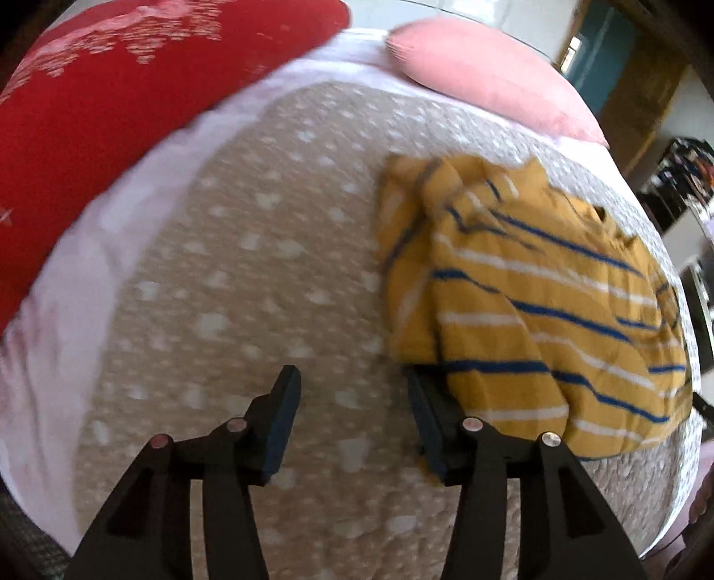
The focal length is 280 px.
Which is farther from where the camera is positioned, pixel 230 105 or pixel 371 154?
pixel 230 105

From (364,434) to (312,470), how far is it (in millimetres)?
30

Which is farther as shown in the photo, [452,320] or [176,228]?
[176,228]

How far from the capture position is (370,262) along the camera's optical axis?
0.167 metres

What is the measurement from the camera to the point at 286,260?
158 mm

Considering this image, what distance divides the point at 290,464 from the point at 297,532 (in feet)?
0.116

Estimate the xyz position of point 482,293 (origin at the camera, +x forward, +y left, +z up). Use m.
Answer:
(0.114, -0.057, 0.003)

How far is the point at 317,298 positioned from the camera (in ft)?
0.492

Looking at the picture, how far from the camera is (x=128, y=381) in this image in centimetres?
10.9

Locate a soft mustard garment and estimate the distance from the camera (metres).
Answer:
[549, 321], 0.111 metres

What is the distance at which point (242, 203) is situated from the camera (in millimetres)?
175

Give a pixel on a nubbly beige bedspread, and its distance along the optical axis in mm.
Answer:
(249, 276), 150 mm

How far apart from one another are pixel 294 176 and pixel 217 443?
18.8cm

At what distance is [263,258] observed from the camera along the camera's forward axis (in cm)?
15.7

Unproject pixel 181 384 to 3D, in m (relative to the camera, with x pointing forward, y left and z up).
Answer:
(0.115, 0.087, -0.043)

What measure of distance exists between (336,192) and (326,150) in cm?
6.0

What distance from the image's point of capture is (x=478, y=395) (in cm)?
9.6

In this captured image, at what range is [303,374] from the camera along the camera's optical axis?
0.424ft

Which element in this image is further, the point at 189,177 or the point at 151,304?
the point at 189,177
